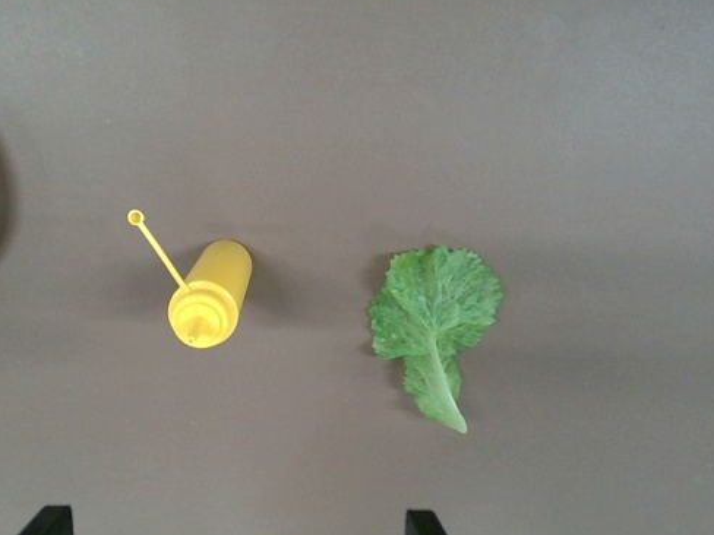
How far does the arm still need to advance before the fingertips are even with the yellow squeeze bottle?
21.3 cm forward.

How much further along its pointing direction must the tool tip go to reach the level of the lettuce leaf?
34.2 cm ahead.

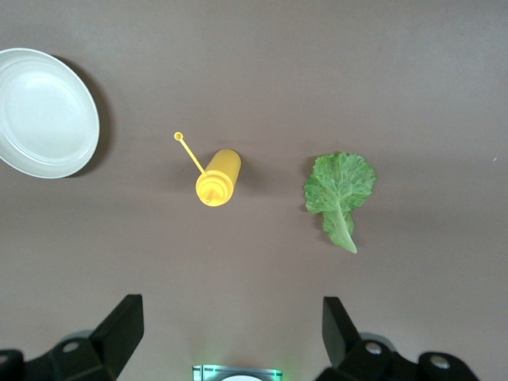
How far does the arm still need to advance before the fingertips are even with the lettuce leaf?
34.6 cm forward.

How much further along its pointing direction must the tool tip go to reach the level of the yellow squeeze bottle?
21.9 cm ahead.

